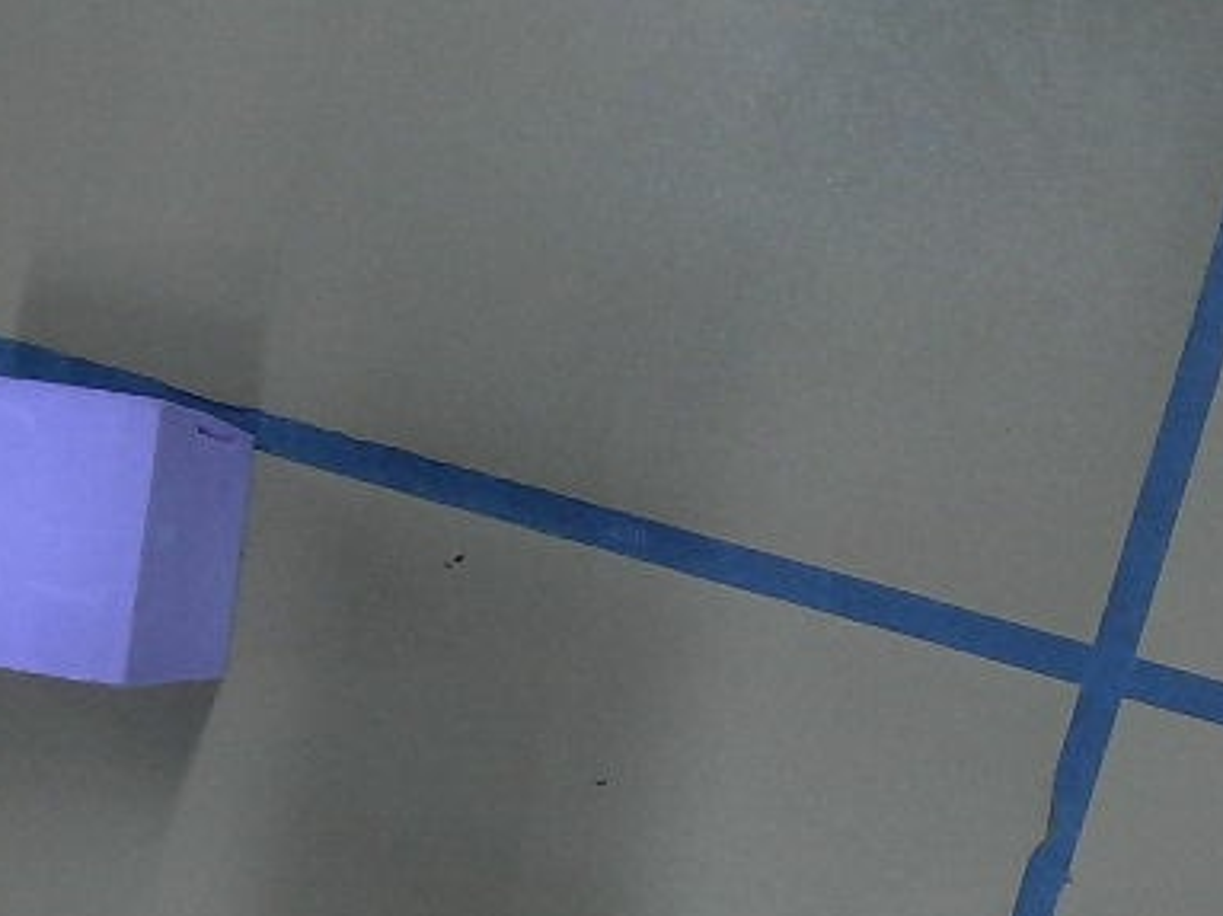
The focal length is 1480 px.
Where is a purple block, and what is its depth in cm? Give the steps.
Position in the image: (52, 528)
Endpoints: (30, 672), (74, 388)
Span in the image = √((74 − 30)² + (672 − 388)²) = 287 px
Real span ≈ 5.9 cm
Distance = focal length × real span / span in the image = 1480 × 5.9 / 287 = 30.4 cm
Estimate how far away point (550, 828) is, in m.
0.36
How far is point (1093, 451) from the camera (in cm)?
35.3
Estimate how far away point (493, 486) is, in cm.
35.8
